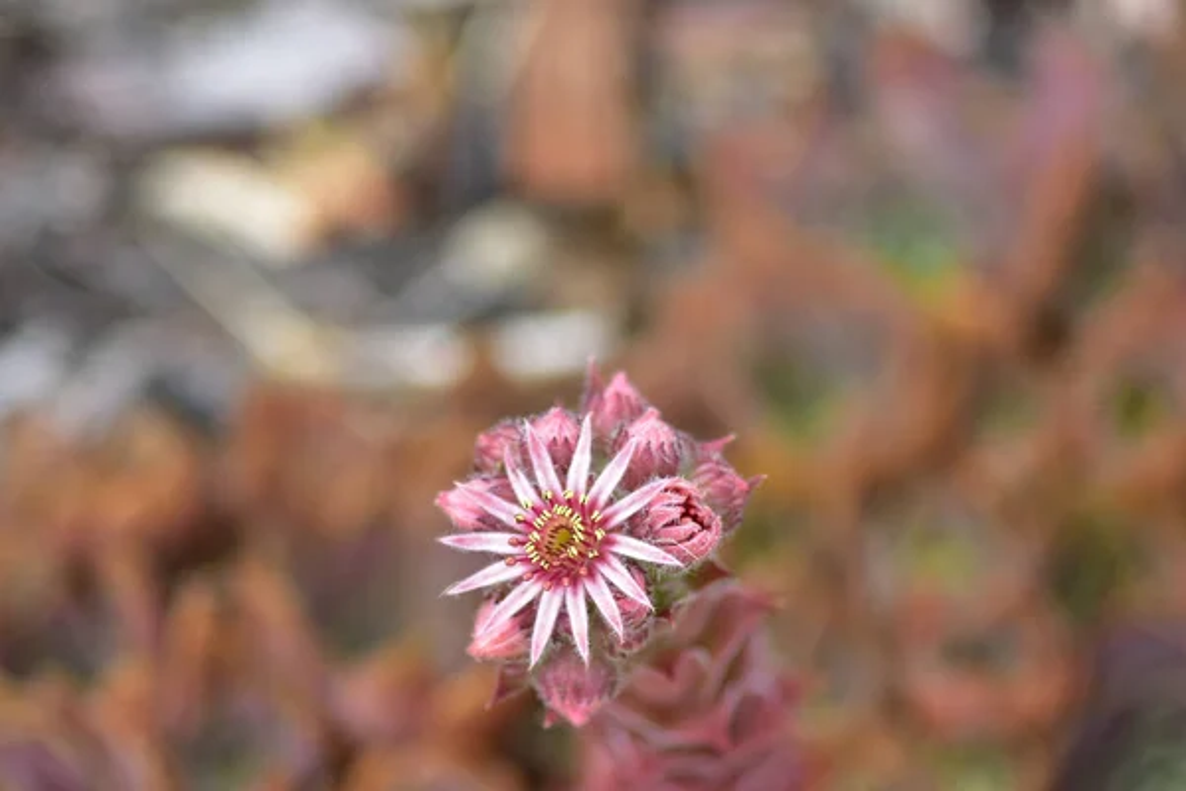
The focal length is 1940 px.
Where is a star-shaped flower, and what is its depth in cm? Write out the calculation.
Pixel: (558, 538)
Endpoints: (530, 661), (592, 416)
Apparent span = √((592 − 530)² + (661 − 416)²) = 253 px
Real span ≈ 2.3 cm
Distance = focal length × real span ÷ apparent span = 1940 × 2.3 ÷ 253 = 17.6 cm
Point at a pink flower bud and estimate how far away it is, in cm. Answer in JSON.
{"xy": [680, 523], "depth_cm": 17.5}
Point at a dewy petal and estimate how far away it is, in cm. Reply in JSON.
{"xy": [483, 542], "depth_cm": 18.0}
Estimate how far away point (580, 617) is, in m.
0.173
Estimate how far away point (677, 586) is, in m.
0.180
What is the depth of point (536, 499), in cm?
18.1
